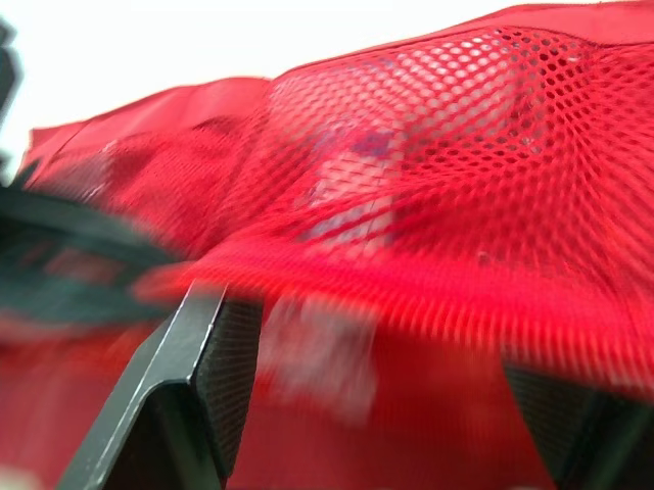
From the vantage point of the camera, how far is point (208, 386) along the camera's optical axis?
62mm

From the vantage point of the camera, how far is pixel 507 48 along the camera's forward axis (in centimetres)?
8.5

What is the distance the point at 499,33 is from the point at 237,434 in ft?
0.329

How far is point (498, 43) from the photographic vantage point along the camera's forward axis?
0.086m

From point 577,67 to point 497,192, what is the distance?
0.131ft

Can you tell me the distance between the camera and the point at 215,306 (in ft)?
0.218

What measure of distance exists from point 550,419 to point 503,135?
0.055 metres

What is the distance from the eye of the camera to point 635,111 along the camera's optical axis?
78mm

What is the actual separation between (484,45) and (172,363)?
89 millimetres

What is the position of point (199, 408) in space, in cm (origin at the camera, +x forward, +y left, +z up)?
(6.1, 1.9, -2.5)

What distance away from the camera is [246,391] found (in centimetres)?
7.8

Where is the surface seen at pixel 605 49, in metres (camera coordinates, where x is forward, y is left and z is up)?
(0.089, -0.064, 0.044)

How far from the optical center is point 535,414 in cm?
7.3

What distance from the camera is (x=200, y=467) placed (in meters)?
0.063

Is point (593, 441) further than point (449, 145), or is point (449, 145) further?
point (449, 145)

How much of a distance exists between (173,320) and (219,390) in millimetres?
14

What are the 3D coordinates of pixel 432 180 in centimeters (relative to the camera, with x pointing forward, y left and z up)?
(7.6, -2.1, 1.2)

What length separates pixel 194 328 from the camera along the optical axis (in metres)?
0.064
